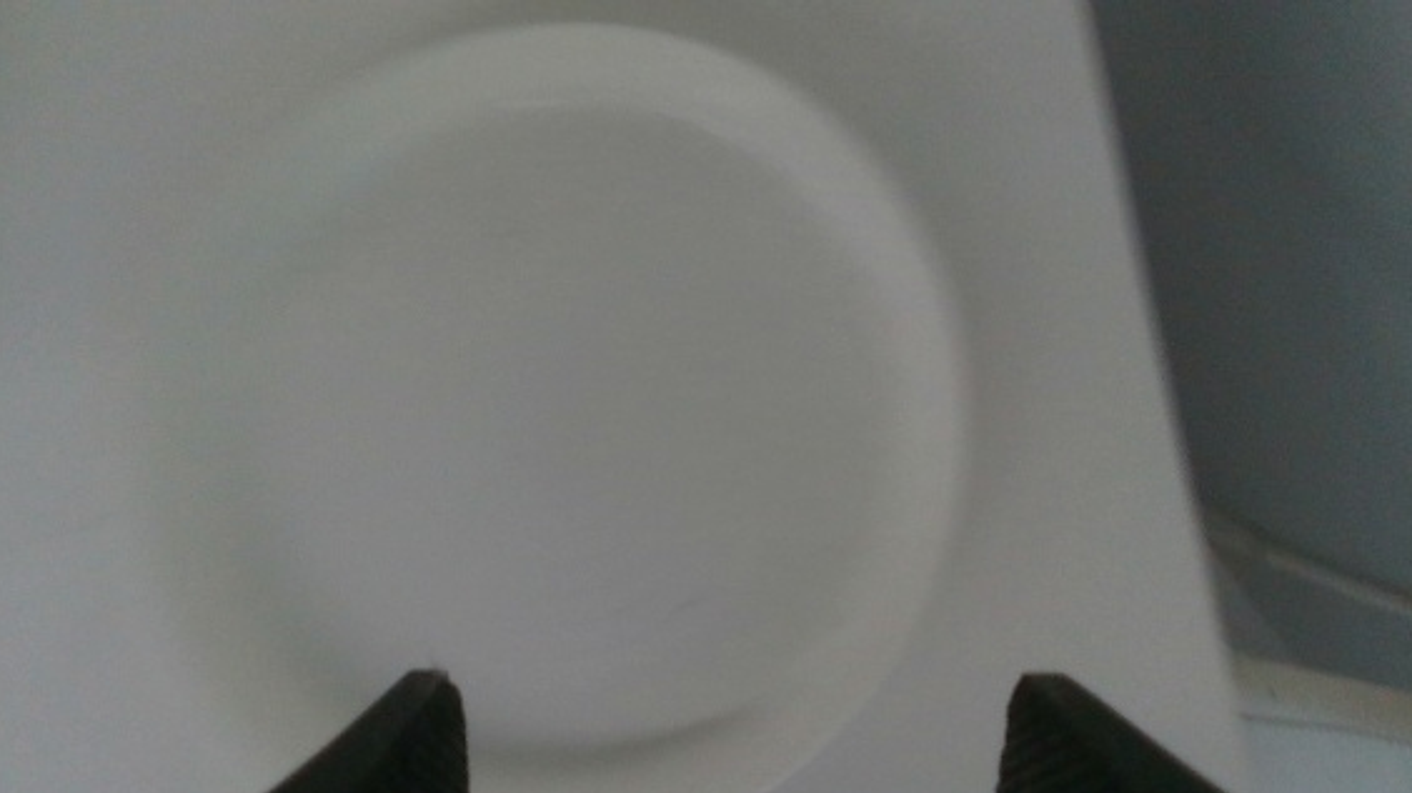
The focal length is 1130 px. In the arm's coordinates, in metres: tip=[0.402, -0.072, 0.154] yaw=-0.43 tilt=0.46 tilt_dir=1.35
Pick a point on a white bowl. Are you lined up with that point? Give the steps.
White bowl: pixel (597, 424)
Going straight down, the gripper lands at: (764, 643)
Offset right in the image ~ -0.040 m
Offset up in the image ~ 0.052 m
Image right, in the arm's axes = (cos(yaw), sin(yaw)) = (cos(-0.43), sin(-0.43)) = (0.909, -0.417)
Image up, in the arm's axes = (-sin(yaw), cos(yaw)) = (0.417, 0.909)
Move = offset right * image right + offset up * image up = -0.040 * (0.909, -0.417) + 0.052 * (0.417, 0.909) = (-0.015, 0.064) m
Target = tip + move = (0.402, -0.072) + (-0.015, 0.064) = (0.387, -0.008) m
Length of the move = sqrt((-0.015)**2 + 0.064**2) = 0.066 m
Lined up (within 0.02 m)? 0.066 >= 0.02, so no
